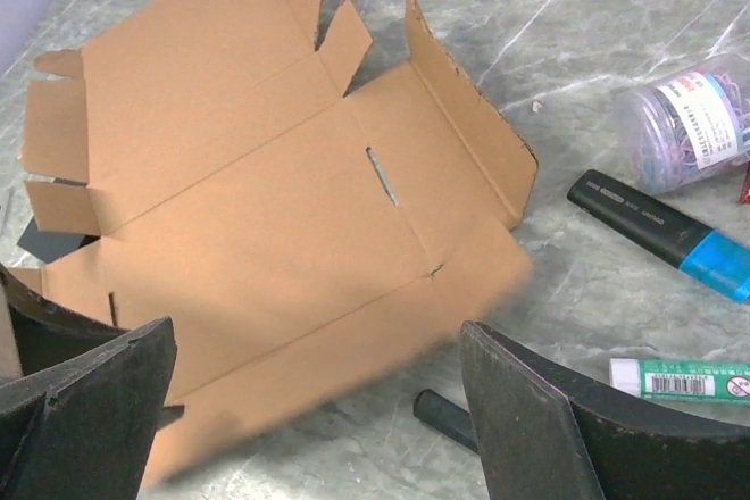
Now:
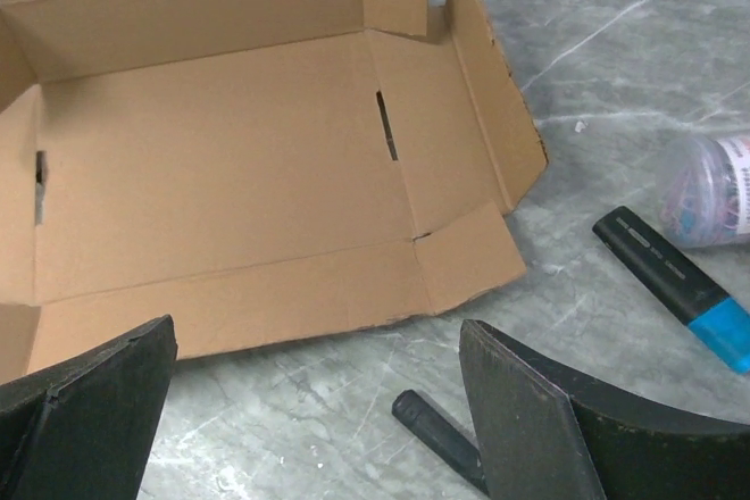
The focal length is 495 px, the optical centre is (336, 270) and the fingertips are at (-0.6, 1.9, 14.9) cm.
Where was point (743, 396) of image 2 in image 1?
out of view
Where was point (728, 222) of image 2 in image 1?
[688, 159]
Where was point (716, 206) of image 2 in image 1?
[668, 148]
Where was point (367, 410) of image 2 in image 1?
[392, 417]
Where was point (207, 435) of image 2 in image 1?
[251, 473]
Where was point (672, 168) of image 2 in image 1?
[624, 123]
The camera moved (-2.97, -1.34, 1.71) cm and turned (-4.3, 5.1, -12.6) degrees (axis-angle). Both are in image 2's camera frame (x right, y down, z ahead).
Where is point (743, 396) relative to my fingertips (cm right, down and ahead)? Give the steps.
Same point in image 1: out of view, so can't triangulate
Depth: about 25.1 cm
Right of the camera: about 21.0 cm
Down from the camera: about 6.5 cm
Offset = (right, down, depth) - fingertips = (21.0, 6.5, 25.1) - (-0.6, 1.9, 14.9) = (21.6, 4.6, 10.2) cm
If I closed now, would that point be between the fingertips? no
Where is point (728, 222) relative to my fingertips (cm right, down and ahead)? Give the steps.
Same point in image 1: (688, 159)
Lens distortion: small
With the camera's turn undone = (688, 159) rotated by (4.3, -5.1, 12.6) degrees = (648, 199)
Shift in x = 648 - 728 = -80 px
Pixels from centre = 648 - 336 = 312 px
Depth = (focal length * move right - pixels from centre * move ahead) / shift = (495 * (-2.97) - 312 * 1.71) / (-80) = (-1470.15 - 533.52) / (-80) = -2003.67 / (-80) = 25.0 cm
Right of the camera: about 20.1 cm
Down from the camera: about -2.5 cm
Offset = (right, down, depth) - fingertips = (20.1, -2.5, 25.0) - (-0.6, 1.9, 14.9) = (20.7, -4.4, 10.1) cm
If I closed now, would that point be between the fingertips? no
